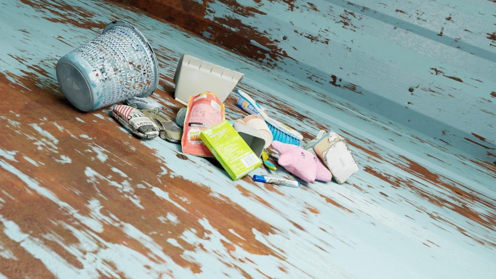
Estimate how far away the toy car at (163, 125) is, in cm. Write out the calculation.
Opposite edges: (140, 109), (181, 139)
Real size ≈ 13.9 cm
Size in the image = √((181 - 140)² + (139 - 109)²) = 51 px
Focal length ≈ 390 px
Distance from the camera = focal length × real size / size in the image = 390 × 13.9 / 51 = 106.3 cm
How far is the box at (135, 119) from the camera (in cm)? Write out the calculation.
Opposite edges: (116, 105), (155, 137)
Real size ≈ 13.4 cm
Size in the image = √((155 - 116)² + (137 - 105)²) = 50 px
Distance from the camera = focal length × real size / size in the image = 390 × 13.4 / 50 = 104.5 cm
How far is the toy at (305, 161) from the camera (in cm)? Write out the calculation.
Opposite edges: (271, 145), (331, 178)
Real size ≈ 20.1 cm
Size in the image = √((331 - 271)² + (178 - 145)²) = 68 px
Distance from the camera = focal length × real size / size in the image = 390 × 20.1 / 68 = 115.3 cm
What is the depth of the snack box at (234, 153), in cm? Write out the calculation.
Opposite edges: (211, 126), (248, 173)
Real size ≈ 15.3 cm
Size in the image = √((248 - 211)² + (173 - 126)²) = 60 px
Distance from the camera = focal length × real size / size in the image = 390 × 15.3 / 60 = 99.5 cm
